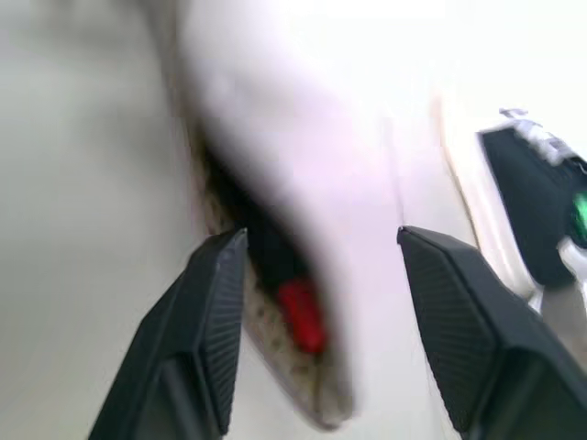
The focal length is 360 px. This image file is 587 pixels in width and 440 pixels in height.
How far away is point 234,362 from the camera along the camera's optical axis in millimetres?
76

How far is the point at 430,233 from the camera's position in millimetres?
90

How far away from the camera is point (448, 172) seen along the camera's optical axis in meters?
0.41

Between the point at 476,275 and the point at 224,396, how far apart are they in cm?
5.3

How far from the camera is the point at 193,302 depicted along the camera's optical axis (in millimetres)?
65

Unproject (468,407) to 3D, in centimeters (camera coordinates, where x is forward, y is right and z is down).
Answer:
(6.5, 3.2, 3.4)

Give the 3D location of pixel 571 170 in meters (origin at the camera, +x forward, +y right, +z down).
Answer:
(0.366, 0.286, -0.049)

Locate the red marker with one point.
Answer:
(299, 313)

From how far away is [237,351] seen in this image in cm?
7.8

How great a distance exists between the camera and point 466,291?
0.214 ft

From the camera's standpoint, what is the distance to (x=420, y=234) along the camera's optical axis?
90mm

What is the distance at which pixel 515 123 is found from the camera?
39.0 cm

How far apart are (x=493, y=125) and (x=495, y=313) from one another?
0.40 metres

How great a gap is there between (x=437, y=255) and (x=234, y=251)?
0.146 feet

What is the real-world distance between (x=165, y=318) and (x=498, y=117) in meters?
0.43
